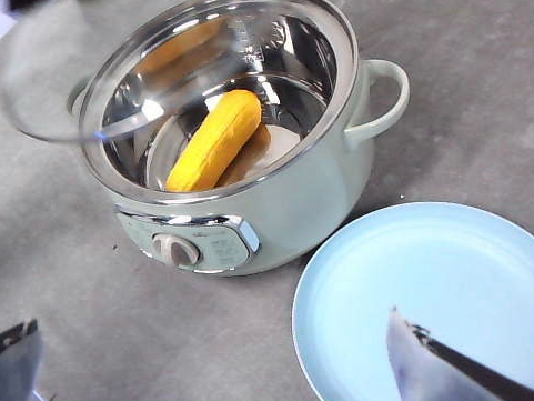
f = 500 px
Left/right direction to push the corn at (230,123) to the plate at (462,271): right.
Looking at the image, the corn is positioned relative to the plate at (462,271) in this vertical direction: up.
